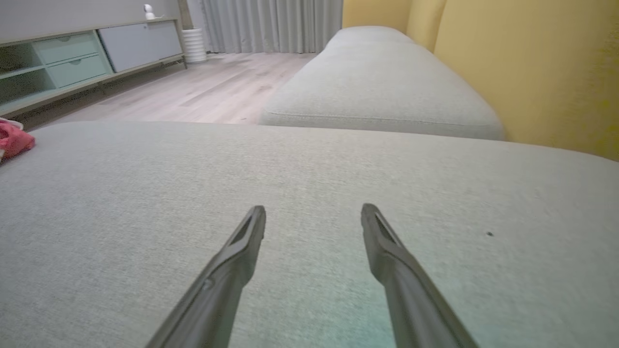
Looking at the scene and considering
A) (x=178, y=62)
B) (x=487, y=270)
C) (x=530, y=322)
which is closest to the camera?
(x=530, y=322)

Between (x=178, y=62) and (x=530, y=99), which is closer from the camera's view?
(x=530, y=99)

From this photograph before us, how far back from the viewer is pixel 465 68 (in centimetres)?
79.4

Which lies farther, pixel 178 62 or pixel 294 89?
pixel 178 62

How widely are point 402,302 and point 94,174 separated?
334mm

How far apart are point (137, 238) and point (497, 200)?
0.31 meters

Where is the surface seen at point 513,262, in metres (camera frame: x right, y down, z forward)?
(0.141, 0.048, 0.160)

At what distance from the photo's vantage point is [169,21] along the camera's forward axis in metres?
2.33

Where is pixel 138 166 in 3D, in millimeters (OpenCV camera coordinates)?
(-197, -31, 270)

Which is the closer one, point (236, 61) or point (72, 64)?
point (72, 64)

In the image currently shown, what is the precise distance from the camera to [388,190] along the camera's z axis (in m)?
0.22

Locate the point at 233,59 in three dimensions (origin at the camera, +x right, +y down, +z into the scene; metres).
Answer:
(-0.985, -1.735, 3.051)

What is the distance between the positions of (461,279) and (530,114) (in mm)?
506

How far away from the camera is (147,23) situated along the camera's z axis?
208.9 cm

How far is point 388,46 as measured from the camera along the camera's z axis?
1.06 metres

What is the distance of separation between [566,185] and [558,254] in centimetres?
12.3

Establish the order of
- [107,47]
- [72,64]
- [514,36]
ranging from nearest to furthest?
[514,36] < [72,64] < [107,47]

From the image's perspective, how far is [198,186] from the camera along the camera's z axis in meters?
0.23

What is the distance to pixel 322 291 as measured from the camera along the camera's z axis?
0.485ft

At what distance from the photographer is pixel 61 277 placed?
0.529 ft

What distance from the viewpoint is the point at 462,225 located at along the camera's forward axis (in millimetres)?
186

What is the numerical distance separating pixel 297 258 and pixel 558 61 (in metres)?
0.58

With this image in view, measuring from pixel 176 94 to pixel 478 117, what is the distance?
2.08m
